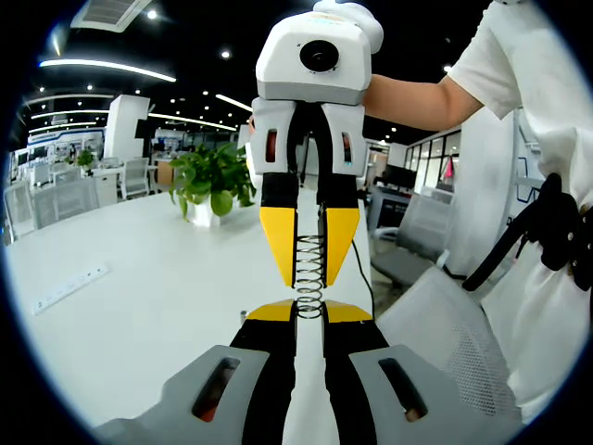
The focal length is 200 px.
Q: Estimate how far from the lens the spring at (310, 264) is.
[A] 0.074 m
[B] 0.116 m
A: [B] 0.116 m
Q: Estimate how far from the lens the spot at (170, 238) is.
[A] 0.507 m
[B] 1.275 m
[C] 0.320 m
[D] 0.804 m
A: [A] 0.507 m
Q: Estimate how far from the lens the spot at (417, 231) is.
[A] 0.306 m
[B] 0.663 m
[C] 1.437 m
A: [C] 1.437 m
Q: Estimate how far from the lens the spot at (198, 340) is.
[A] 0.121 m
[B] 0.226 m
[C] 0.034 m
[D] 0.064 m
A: [B] 0.226 m
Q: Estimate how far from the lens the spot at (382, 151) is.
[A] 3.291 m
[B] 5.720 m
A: [B] 5.720 m
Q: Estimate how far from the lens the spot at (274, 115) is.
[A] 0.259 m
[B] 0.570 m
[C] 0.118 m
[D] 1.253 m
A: [C] 0.118 m
